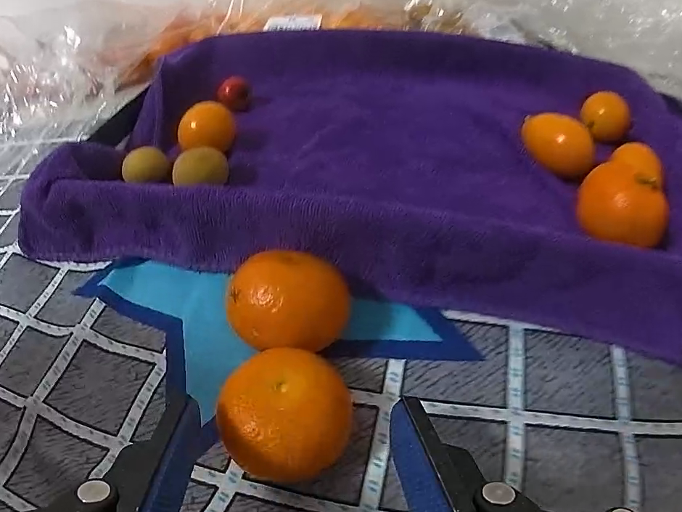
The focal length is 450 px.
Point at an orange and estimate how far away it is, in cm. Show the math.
Pixel: (286, 406)
Opposite edges: (229, 453), (341, 377)
Size in pixels = √((341 - 229)² + (453 - 377)²) = 135 px
True size ≈ 3.8 cm
Distance = focal length × true size / size in pixels = 450 × 3.8 / 135 = 12.7 cm
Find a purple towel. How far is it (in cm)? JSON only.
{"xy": [379, 157], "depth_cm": 22.2}
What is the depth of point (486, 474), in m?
0.118
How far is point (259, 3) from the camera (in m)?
0.349
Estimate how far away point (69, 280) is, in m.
0.205
